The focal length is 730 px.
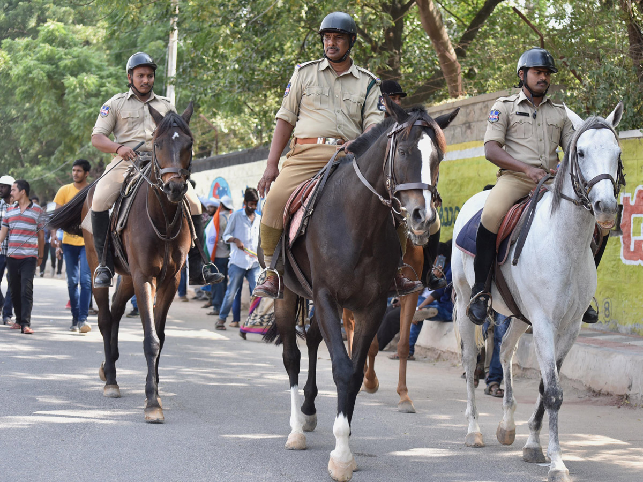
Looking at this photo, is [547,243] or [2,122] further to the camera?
[2,122]

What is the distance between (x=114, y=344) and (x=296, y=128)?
318 cm

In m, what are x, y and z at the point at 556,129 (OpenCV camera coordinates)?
(2.02, -0.96, 6.23)

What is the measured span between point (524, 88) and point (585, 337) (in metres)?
4.05

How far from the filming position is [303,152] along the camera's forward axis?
6.20 meters

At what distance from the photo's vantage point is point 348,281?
16.9 feet

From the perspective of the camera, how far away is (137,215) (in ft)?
23.3

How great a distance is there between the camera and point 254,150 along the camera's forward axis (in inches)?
771

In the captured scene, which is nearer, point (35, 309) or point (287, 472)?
point (287, 472)

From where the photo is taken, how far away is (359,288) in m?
5.18

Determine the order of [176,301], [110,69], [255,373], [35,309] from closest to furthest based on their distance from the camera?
[255,373]
[35,309]
[176,301]
[110,69]

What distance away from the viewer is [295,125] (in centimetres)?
643

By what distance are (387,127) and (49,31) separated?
89.7ft

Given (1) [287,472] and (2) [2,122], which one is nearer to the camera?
(1) [287,472]

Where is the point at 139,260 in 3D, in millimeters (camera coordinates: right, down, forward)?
(-1733, 181, 6914)

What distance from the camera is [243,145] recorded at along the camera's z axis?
91.2 ft

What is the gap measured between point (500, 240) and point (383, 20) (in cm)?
933

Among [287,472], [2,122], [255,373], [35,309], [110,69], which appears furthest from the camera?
[2,122]

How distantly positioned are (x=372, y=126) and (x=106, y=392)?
154 inches

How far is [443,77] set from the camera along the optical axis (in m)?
15.8

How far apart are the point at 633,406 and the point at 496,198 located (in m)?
3.04

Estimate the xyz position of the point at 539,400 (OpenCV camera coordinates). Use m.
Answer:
(1.67, 1.22, 5.55)

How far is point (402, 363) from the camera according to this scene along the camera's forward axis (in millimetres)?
7621
